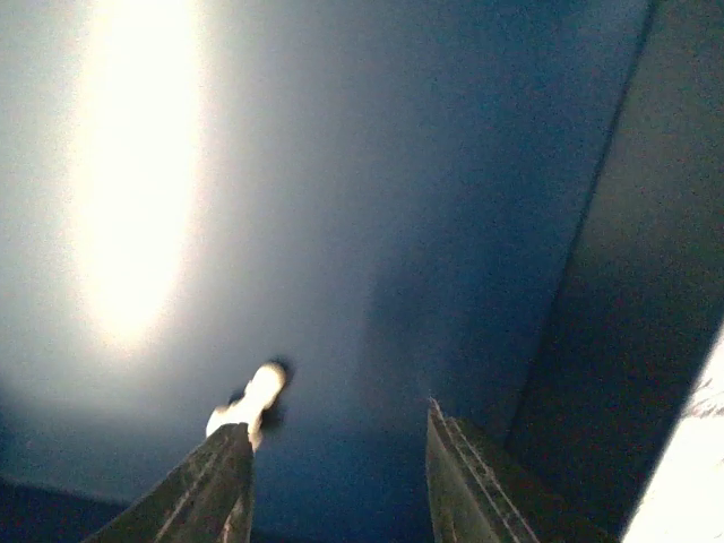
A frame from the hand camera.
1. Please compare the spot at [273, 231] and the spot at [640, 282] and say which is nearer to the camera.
spot at [640, 282]
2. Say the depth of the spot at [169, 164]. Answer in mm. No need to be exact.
120
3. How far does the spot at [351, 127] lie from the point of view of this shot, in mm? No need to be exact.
115
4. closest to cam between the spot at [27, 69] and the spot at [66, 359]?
spot at [27, 69]
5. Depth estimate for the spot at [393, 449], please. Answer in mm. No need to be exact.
143
